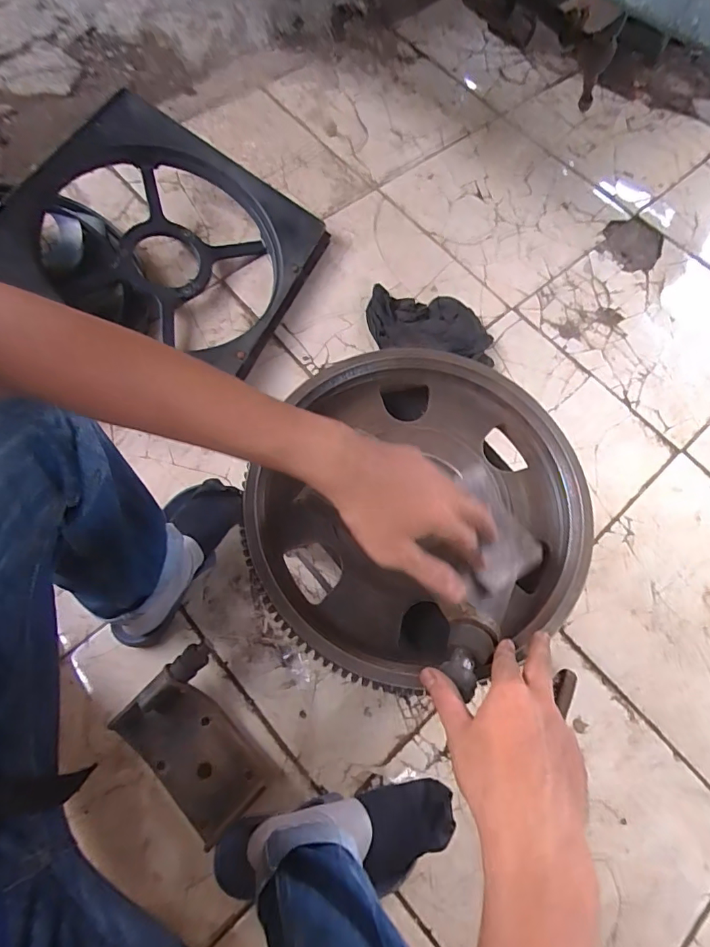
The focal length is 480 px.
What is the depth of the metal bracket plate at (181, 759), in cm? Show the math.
Endpoints: (151, 680), (250, 805)
Real size ~ 20.8 cm
Size in the image = sqrt((250 - 151)**2 + (805 - 680)**2) = 159 px
Depth = focal length * real size / size in the image = 480 * 20.8 / 159 = 62.8 cm
